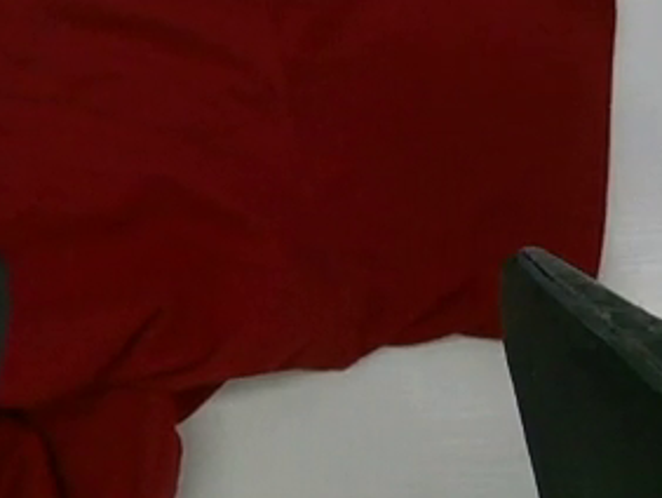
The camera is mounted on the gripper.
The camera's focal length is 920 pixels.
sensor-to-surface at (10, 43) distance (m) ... 0.42
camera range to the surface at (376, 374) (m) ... 0.42
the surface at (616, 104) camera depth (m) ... 0.45
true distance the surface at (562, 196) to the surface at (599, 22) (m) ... 0.09
